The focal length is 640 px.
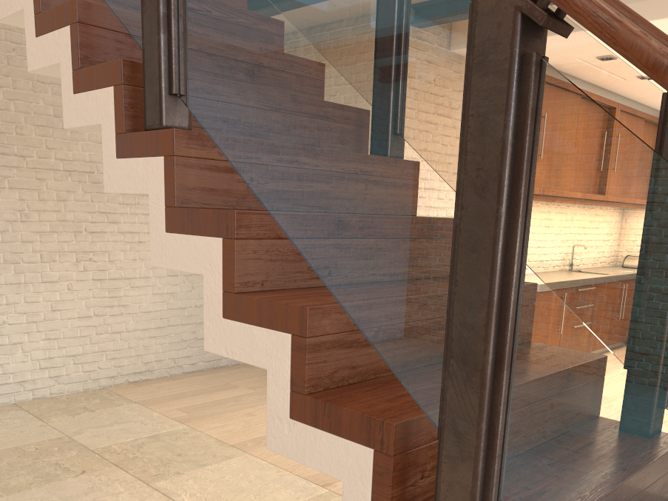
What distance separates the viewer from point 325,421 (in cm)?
131

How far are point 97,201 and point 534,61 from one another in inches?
184

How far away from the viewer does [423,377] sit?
1.19 metres

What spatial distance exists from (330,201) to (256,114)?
12.1 inches

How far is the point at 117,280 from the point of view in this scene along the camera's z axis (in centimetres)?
532

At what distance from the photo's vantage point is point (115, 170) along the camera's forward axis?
189 centimetres

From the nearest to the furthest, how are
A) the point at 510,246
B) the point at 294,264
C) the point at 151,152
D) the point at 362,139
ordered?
the point at 510,246
the point at 362,139
the point at 294,264
the point at 151,152

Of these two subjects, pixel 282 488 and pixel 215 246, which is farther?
pixel 282 488

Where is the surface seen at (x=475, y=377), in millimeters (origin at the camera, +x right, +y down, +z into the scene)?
(239, 213, 1064)

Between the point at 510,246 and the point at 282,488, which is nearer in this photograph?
the point at 510,246

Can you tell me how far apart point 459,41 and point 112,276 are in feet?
15.2

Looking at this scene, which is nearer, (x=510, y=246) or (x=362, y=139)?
(x=510, y=246)

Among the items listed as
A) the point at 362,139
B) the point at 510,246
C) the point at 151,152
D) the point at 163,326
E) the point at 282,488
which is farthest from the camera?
the point at 163,326

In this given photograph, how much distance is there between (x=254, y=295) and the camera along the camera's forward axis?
58.9 inches

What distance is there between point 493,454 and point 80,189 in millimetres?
4658

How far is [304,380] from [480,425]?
0.43 metres

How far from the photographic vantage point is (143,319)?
5500mm

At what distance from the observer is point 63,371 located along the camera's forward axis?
16.5 ft

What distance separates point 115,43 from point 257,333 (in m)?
1.12

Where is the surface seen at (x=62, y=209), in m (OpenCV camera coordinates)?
(-2.03, -0.30, 5.00)

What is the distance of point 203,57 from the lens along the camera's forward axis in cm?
165

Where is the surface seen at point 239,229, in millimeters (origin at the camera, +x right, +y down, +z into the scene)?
(-217, -45, 1519)

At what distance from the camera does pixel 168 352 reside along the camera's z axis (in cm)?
568
